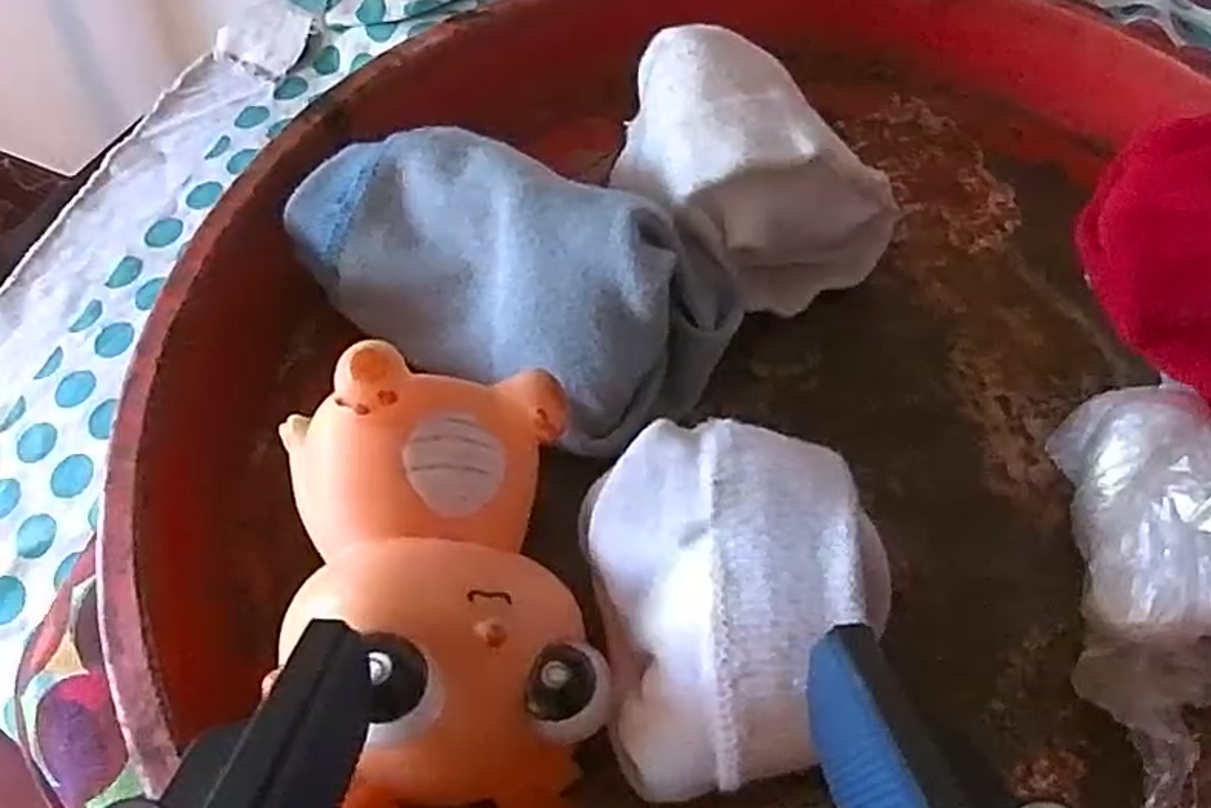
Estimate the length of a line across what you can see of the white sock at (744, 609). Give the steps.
Actual span ≈ 5.8 cm
Edges: (716, 421), (769, 775)
Apparent span = sqrt((769 - 716)^2 + (775 - 421)^2) = 358 px
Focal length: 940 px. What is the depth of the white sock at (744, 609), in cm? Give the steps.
Depth = focal length * actual span / apparent span = 940 * 5.8 / 358 = 15.2 cm
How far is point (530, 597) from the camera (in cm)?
14.3
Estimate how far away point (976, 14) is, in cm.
26.8
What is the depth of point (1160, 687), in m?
0.15
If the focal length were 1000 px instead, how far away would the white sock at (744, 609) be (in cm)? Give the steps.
Depth = focal length * actual span / apparent span = 1000 * 5.8 / 358 = 16.2 cm
